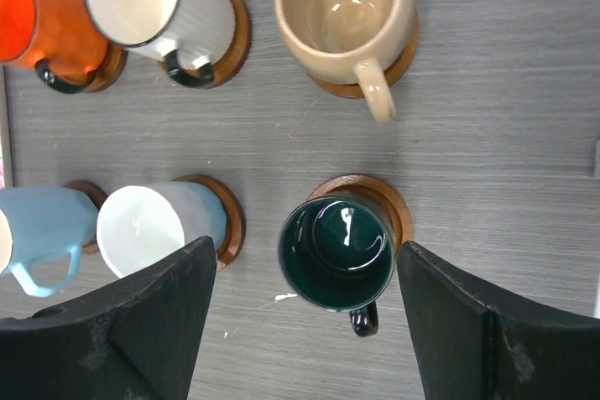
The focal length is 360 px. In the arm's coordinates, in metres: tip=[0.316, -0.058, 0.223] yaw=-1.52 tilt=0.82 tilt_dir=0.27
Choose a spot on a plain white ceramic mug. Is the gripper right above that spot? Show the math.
Plain white ceramic mug: at (155, 215)
Going straight down, the gripper lands at: (355, 206)
Gap right in the picture ≈ -0.176 m
Gap up in the picture ≈ -0.008 m
Picture right, in the arm's axes = (cos(yaw), sin(yaw)) = (cos(-1.52), sin(-1.52)) = (0.051, -0.999)
Picture up, in the arm's axes = (-sin(yaw), cos(yaw)) = (0.999, 0.051)
Move = gap right × picture right + gap up × picture up = -0.176 × (0.051, -0.999) + (-0.008) × (0.999, 0.051) = (-0.017, 0.175) m
Goal = tip + move = (0.316, -0.058) + (-0.017, 0.175) = (0.299, 0.117) m
Distance to move = √((-0.017)² + 0.175²) = 0.176 m
Lined up (within 0.02 m)? 0.176 ≥ 0.02, so no
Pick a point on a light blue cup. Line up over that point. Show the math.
Light blue cup: at (27, 224)
Going straight down, the gripper lands at: (355, 206)
Gap right in the picture ≈ -0.292 m
Gap up in the picture ≈ -0.016 m
Picture right, in the arm's axes = (cos(yaw), sin(yaw)) = (cos(-1.52), sin(-1.52)) = (0.051, -0.999)
Picture up, in the arm's axes = (-sin(yaw), cos(yaw)) = (0.999, 0.051)
Move = gap right × picture right + gap up × picture up = -0.292 × (0.051, -0.999) + (-0.016) × (0.999, 0.051) = (-0.031, 0.291) m
Goal = tip + move = (0.316, -0.058) + (-0.031, 0.291) = (0.285, 0.233) m
Distance to move = √((-0.031)² + 0.291²) = 0.293 m
Lined up before moving (within 0.02 m)? 0.293 ≥ 0.02, so no
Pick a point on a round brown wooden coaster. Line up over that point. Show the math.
Round brown wooden coaster: at (226, 252)
Going straight down, the gripper lands at: (355, 206)
Gap right in the picture ≈ -0.136 m
Gap up in the picture ≈ -0.053 m
Picture right, in the arm's axes = (cos(yaw), sin(yaw)) = (cos(-1.52), sin(-1.52)) = (0.051, -0.999)
Picture up, in the arm's axes = (-sin(yaw), cos(yaw)) = (0.999, 0.051)
Move = gap right × picture right + gap up × picture up = -0.136 × (0.051, -0.999) + (-0.053) × (0.999, 0.051) = (-0.060, 0.133) m
Goal = tip + move = (0.316, -0.058) + (-0.060, 0.133) = (0.256, 0.075) m
Distance to move = √((-0.060)² + 0.133²) = 0.146 m
Lined up before moving (within 0.02 m)? 0.146 ≥ 0.02, so no
